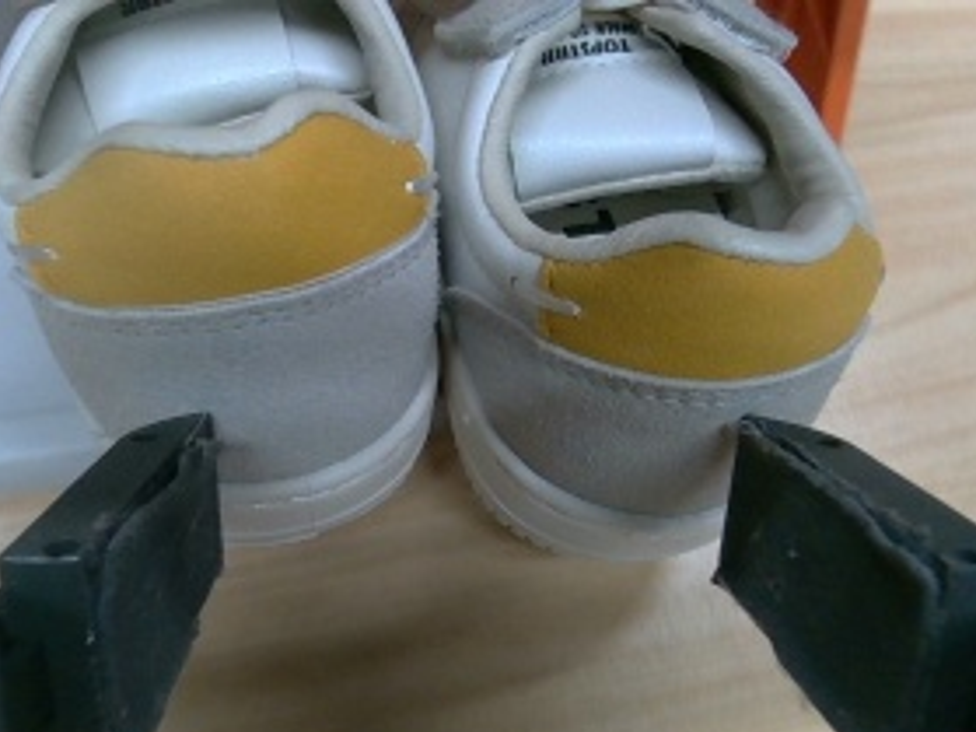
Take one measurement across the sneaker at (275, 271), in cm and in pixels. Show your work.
Physical size ~ 5.1 cm
Endpoints: (19, 271), (435, 271)
Size in the image = 435 - 19 = 416 px
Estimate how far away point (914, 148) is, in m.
0.213
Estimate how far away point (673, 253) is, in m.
0.077
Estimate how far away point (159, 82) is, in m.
0.089
